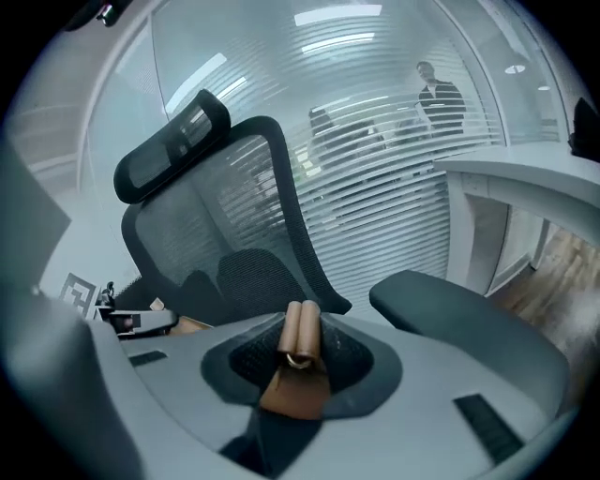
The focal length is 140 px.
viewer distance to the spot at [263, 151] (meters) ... 0.270
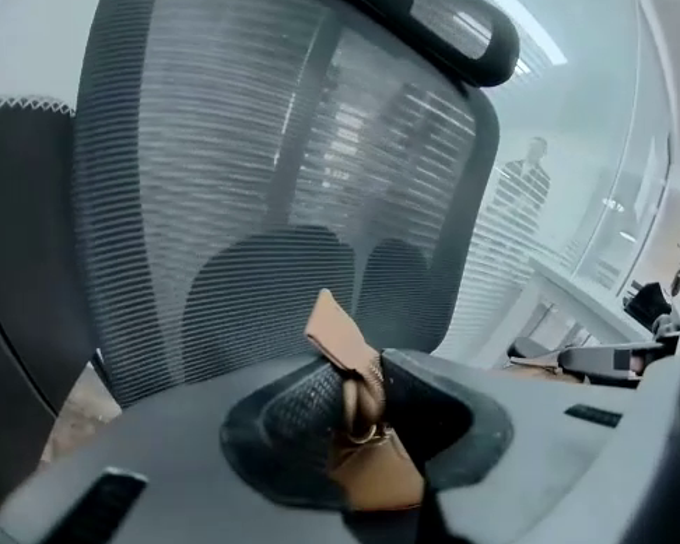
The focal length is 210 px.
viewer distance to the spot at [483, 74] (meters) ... 0.175
